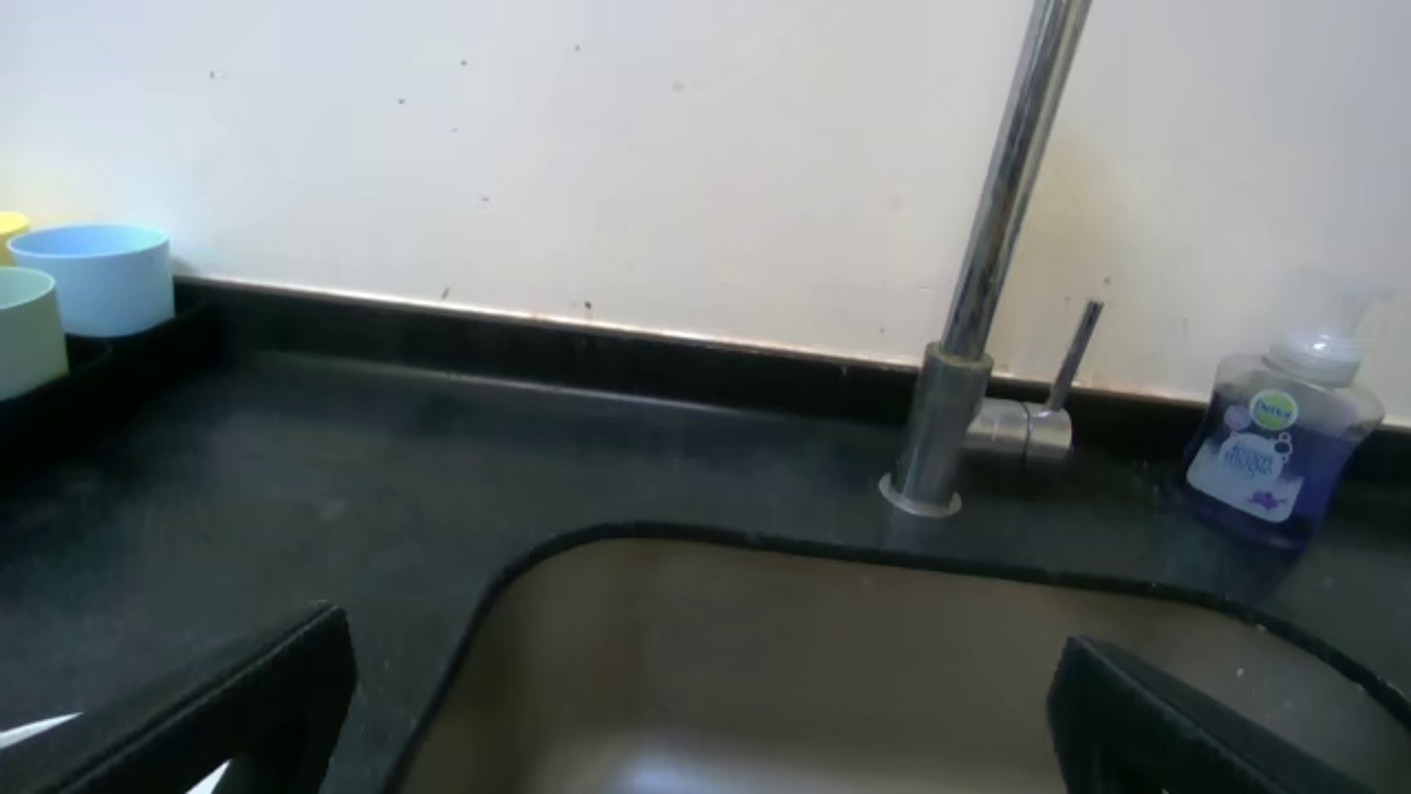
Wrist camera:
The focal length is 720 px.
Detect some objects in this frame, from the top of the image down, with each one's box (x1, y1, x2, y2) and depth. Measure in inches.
1. metal faucet: [880, 0, 1102, 518]; 15.7 in
2. light blue cup: [9, 225, 174, 337]; 17.0 in
3. black tray: [0, 300, 218, 474]; 16.2 in
4. white object: [1270, 331, 1362, 386]; 16.7 in
5. purple soap bottle: [1180, 333, 1385, 549]; 16.7 in
6. stainless steel sink: [403, 540, 1411, 794]; 14.9 in

